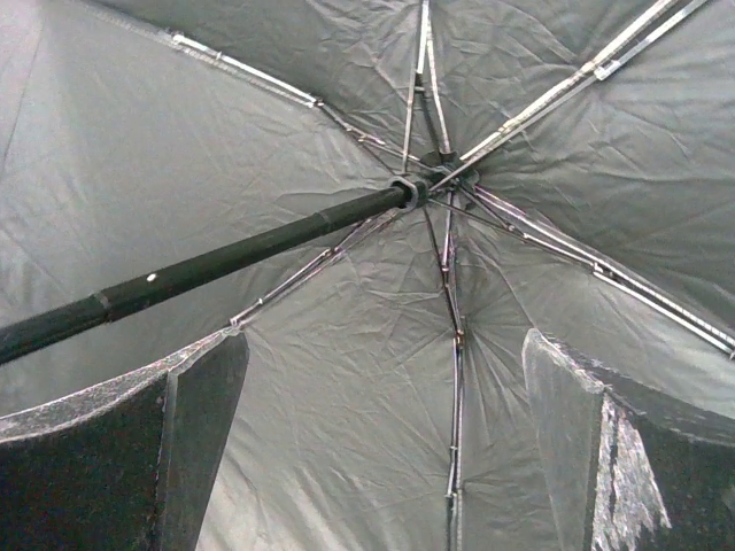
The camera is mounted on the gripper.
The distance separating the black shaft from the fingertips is 9.5 cm.
